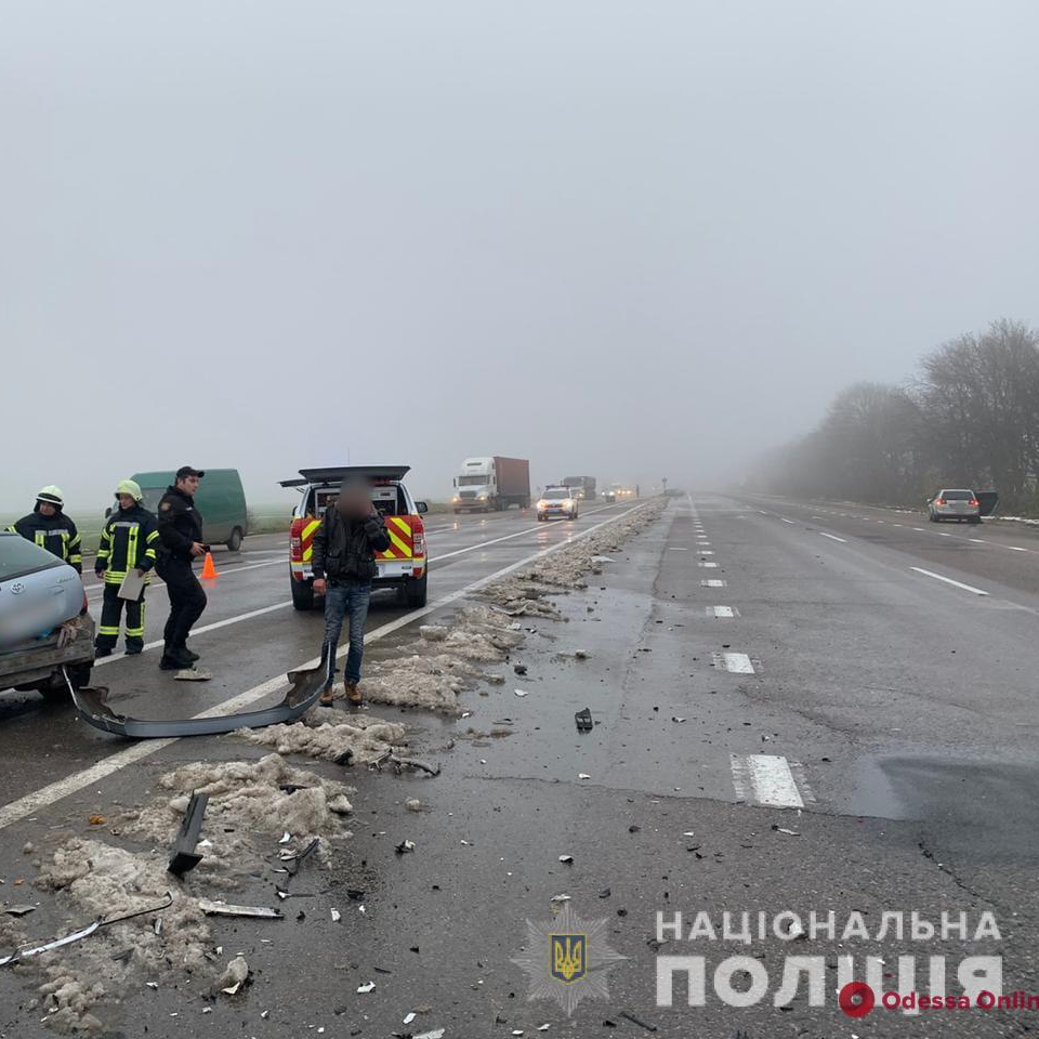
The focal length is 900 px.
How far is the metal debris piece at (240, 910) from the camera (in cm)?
377.5
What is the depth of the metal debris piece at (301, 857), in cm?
430.9
